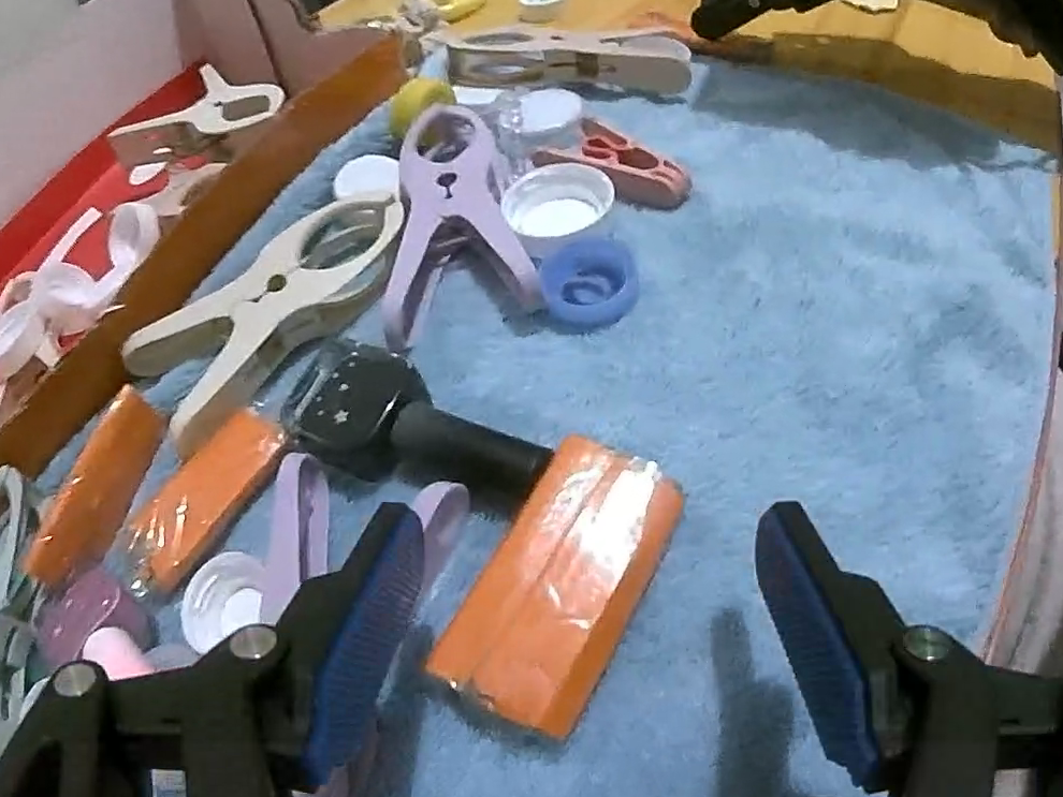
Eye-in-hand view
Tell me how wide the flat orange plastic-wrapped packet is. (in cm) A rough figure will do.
About 3 cm

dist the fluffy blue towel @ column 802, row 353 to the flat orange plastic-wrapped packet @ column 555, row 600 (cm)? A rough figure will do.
About 10 cm

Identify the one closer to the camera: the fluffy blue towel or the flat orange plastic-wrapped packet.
The flat orange plastic-wrapped packet

